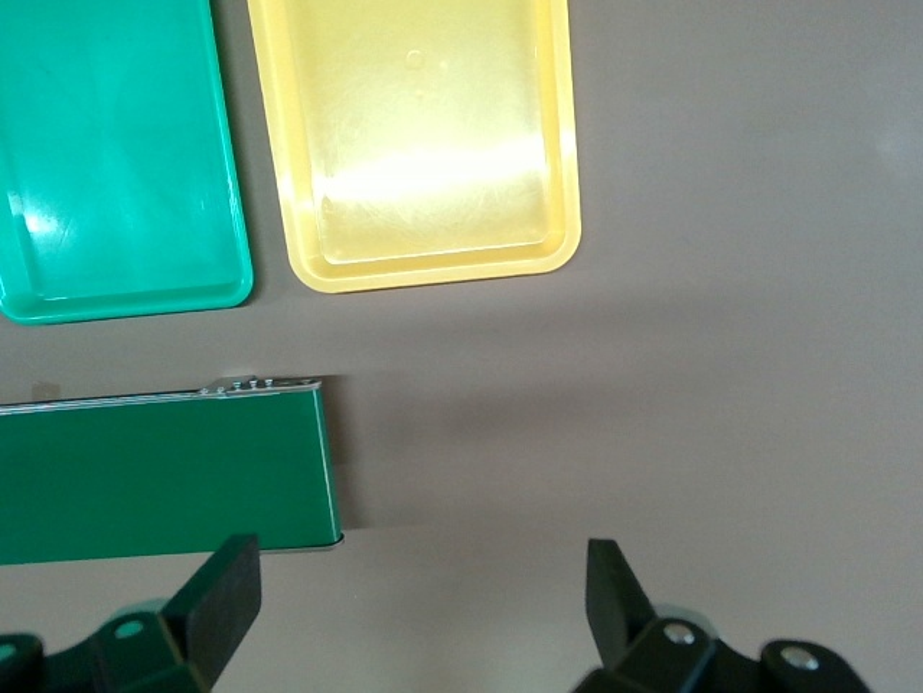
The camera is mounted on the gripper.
**Sideways distance, fingertips to the glossy yellow plastic tray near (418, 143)?**
left 0.028 meters

**camera view, up or down, to get the fingers pointed at the glossy yellow plastic tray**
up

**please estimate depth for the glossy yellow plastic tray**
around 0.509 meters

